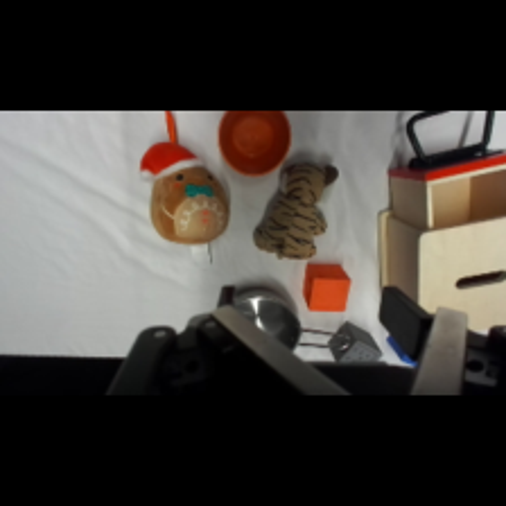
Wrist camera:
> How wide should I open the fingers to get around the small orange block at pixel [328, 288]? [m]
0.06 m.
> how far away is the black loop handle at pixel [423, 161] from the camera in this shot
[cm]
33 cm.
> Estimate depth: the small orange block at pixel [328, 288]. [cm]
40 cm.
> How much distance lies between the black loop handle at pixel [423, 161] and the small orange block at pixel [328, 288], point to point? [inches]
8 in.
